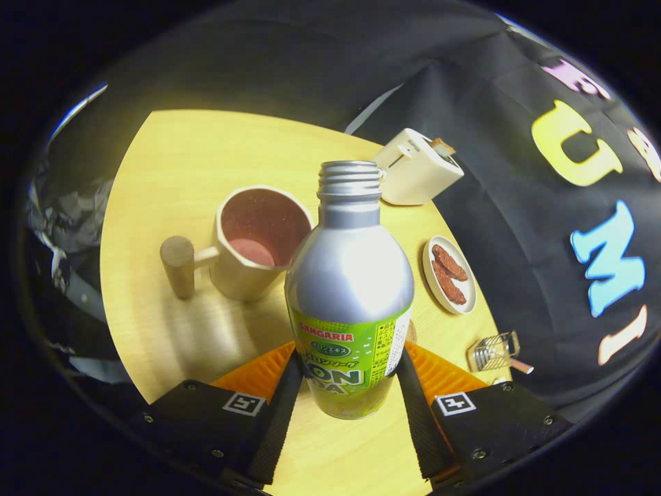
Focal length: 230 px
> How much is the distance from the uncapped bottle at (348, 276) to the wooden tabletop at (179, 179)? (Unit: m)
0.359 m
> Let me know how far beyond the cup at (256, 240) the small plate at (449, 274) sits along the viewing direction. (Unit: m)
0.178 m
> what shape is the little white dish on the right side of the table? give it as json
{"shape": "oval"}
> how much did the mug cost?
the photo doesn't show a price, so i can't tell.
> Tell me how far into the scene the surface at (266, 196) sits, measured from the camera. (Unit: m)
0.211 m
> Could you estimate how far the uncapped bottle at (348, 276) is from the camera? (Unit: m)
0.083 m
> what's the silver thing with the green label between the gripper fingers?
a metal drink bottle
